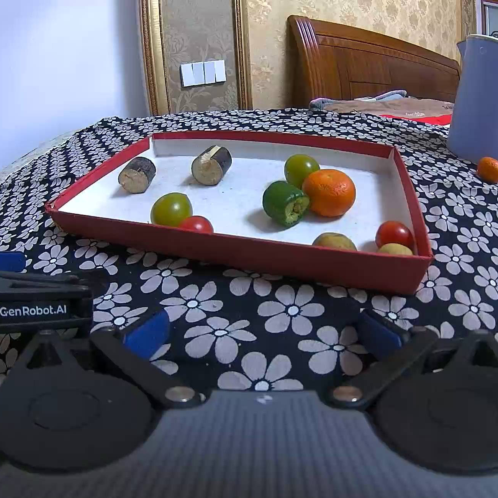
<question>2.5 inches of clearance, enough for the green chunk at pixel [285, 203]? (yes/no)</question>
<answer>yes</answer>
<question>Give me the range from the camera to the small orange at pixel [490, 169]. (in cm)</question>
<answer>30.1</answer>
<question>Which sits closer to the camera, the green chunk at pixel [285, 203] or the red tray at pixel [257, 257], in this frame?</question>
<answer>red tray</answer>
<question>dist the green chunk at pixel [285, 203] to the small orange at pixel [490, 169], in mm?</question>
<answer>328</answer>
